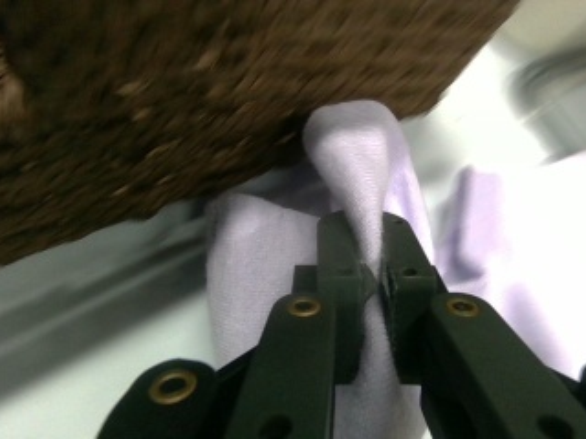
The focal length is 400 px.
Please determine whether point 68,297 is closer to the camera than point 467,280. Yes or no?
Yes
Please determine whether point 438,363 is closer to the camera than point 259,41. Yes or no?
Yes
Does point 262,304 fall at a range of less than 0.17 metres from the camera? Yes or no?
Yes
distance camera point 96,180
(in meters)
0.102
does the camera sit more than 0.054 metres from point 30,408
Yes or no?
Yes
